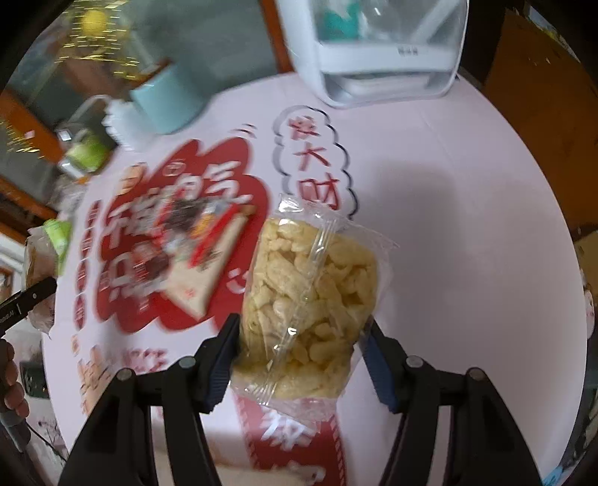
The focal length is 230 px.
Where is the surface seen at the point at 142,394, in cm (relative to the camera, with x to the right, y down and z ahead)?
(-5.8, 5.1, 5.8)

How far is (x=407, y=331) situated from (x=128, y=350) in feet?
1.083

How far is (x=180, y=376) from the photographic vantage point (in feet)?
0.215

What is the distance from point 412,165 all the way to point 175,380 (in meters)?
0.290

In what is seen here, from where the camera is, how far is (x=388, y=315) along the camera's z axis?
191mm

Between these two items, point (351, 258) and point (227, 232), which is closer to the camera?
point (351, 258)

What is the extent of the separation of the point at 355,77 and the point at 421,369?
0.314 metres

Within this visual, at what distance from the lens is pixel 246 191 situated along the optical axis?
10.05 inches

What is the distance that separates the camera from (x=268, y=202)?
0.805 feet

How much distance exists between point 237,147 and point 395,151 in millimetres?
210

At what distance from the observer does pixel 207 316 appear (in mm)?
217

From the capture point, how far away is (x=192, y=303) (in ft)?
0.689

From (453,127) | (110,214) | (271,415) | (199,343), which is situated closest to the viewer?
(271,415)

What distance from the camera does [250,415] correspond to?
7.07 inches

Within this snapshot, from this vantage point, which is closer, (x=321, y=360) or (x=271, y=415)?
(x=321, y=360)

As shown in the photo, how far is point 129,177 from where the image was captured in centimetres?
32.1

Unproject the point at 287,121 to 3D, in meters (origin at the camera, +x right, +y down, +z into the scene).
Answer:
(-0.017, -0.193, 0.285)

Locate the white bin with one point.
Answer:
(374, 64)
